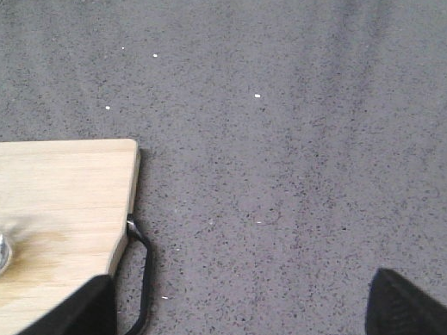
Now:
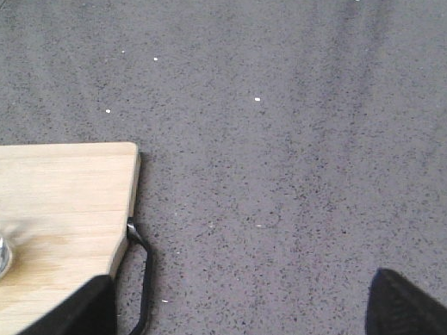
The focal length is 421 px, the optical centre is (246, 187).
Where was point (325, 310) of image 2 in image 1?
[325, 306]
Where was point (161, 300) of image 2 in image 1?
[161, 296]
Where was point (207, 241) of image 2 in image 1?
[207, 238]
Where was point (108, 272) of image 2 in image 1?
[107, 269]
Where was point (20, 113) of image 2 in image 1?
[19, 109]
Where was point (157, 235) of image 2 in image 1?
[156, 232]
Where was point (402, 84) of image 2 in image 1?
[403, 81]
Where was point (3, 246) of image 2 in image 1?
[3, 243]
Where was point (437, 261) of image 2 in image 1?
[438, 257]
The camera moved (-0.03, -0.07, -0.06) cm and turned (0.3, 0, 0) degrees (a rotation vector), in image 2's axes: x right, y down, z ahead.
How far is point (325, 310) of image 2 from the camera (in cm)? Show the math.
In image 1: (325, 306)
Lens distortion: small
Corrected for the turn = (325, 306) rotated by (-0.3, 0, 0) degrees = (325, 308)
Shift in y = 308 − 310 = -2 px, too small to triangulate
Depth ≈ 29.1 cm
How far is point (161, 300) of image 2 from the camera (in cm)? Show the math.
In image 1: (161, 296)
Lens distortion: small
Corrected for the turn = (161, 296) rotated by (-0.3, 0, 0) degrees = (161, 298)
Shift in y = 298 − 300 = -2 px, too small to triangulate
Depth ≈ 29.4 cm
